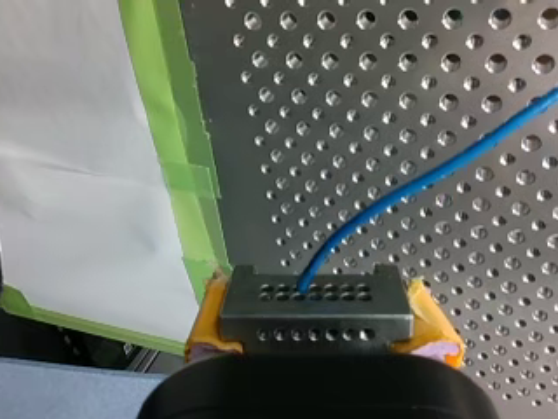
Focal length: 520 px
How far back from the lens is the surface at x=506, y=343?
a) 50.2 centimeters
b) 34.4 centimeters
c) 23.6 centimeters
b
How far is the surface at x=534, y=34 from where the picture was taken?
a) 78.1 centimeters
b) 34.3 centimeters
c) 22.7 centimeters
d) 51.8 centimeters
c
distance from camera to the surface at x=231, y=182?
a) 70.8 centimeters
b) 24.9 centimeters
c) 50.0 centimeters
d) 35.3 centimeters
d
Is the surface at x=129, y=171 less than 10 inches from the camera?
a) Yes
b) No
b
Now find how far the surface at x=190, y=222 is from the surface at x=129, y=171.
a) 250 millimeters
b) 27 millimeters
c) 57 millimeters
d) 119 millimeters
c
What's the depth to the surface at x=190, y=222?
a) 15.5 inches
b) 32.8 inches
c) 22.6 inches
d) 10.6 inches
a
